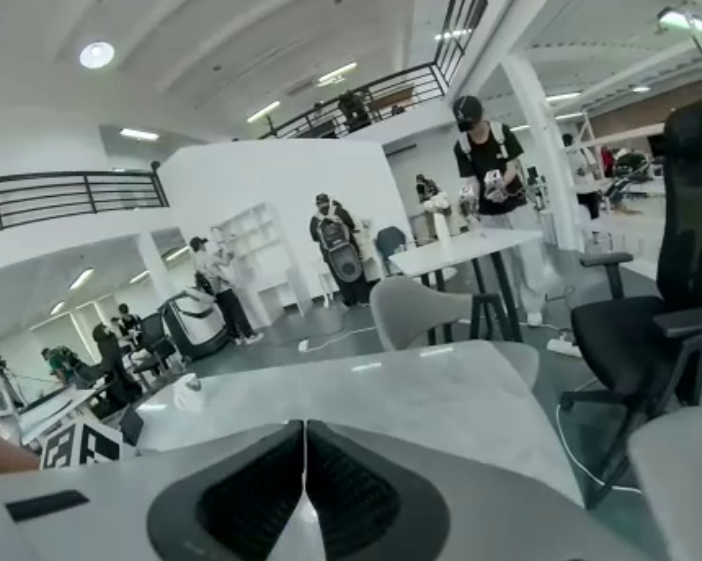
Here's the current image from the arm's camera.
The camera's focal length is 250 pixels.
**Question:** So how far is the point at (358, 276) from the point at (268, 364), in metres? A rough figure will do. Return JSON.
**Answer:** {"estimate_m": 1.7}

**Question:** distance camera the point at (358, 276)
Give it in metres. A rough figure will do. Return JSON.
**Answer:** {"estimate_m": 3.5}

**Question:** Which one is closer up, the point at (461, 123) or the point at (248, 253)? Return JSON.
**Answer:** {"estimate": "point at (461, 123)"}

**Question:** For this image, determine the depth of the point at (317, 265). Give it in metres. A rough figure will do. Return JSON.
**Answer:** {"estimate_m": 3.9}

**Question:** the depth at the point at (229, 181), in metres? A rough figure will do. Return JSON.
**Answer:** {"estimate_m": 3.8}

